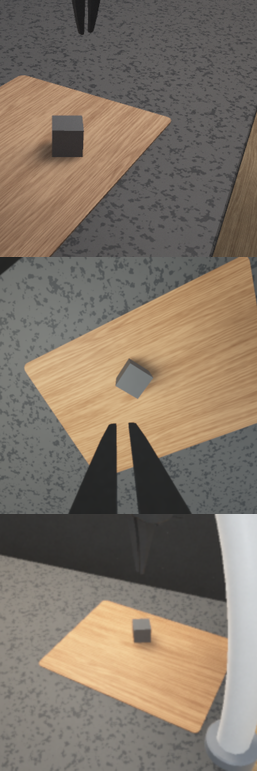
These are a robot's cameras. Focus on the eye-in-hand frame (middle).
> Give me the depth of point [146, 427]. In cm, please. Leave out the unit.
31.3
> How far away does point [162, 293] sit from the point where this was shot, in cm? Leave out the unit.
24.0
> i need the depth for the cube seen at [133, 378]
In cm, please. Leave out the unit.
23.7
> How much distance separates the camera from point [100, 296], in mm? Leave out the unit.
237
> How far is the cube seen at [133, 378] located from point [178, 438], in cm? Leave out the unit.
16.9
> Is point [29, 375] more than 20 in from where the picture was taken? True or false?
false
